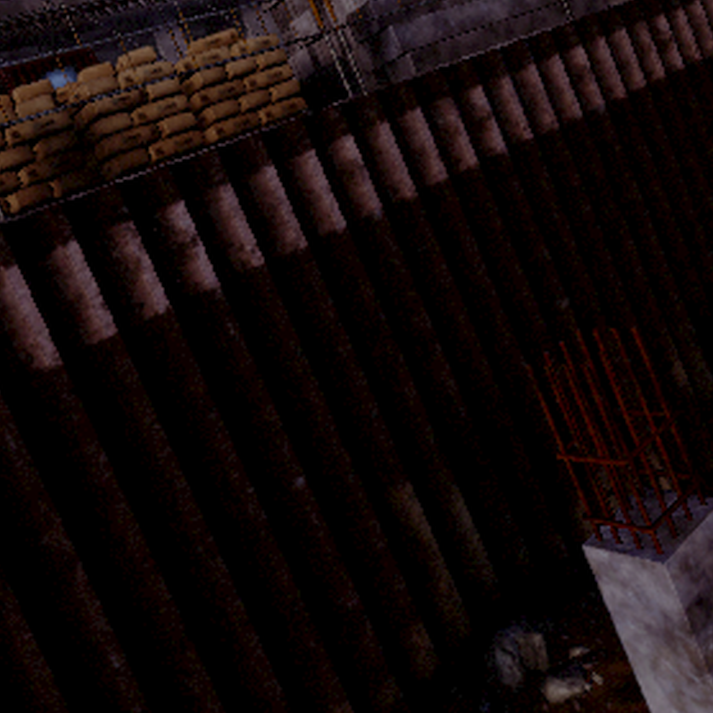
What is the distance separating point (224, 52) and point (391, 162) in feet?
7.53

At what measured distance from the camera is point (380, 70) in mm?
10334

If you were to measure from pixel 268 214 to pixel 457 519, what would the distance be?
386 cm

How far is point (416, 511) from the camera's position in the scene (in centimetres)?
897

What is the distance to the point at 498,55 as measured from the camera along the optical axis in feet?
31.6

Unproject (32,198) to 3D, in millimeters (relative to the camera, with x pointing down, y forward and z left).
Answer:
(-1578, 8142, 3106)

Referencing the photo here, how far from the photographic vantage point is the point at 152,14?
31.5 metres

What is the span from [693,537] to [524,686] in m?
4.11

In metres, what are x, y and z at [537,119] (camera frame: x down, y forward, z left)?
(-3.06, 10.05, -2.34)

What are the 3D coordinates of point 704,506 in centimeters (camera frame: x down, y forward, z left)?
(82, 471, -198)

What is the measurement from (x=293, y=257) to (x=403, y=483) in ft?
8.55

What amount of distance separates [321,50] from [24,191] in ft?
15.8

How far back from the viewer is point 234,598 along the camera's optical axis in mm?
8015

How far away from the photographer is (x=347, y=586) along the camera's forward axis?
8571mm

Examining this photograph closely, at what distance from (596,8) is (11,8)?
24908 mm

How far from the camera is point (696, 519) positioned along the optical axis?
15.2 ft

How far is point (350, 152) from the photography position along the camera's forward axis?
8587 mm

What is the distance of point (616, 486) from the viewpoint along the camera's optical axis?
4557 mm
